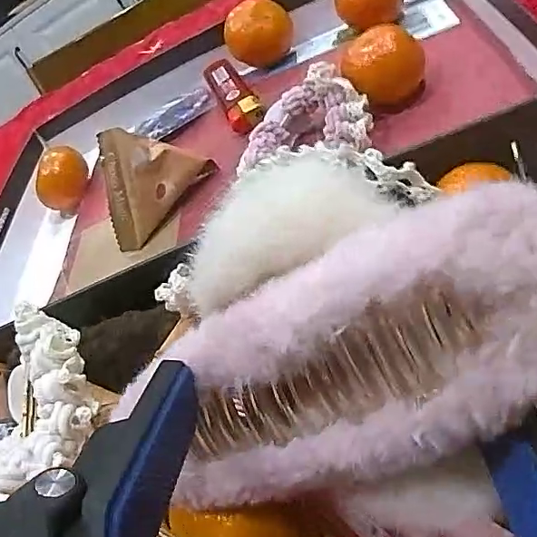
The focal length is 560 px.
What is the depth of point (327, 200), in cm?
11.4
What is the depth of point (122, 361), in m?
0.173
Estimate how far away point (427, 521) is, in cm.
10.5
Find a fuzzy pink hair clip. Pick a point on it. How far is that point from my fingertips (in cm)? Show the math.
Where the fingertips would meet: pixel (338, 383), depth ~ 12.9 cm
Fuzzy pink hair clip: pixel (434, 324), depth ~ 9.2 cm
Forward = object depth - fingertip depth = 9.2 - 12.9 = -3.7 cm
Right of the fingertips ~ 1.6 cm
Down from the fingertips ~ -2.1 cm
Distance = sqrt(forward**2 + right**2 + down**2) = sqrt((-3.7)**2 + 1.6**2 + (-2.1)**2) = 4.5 cm
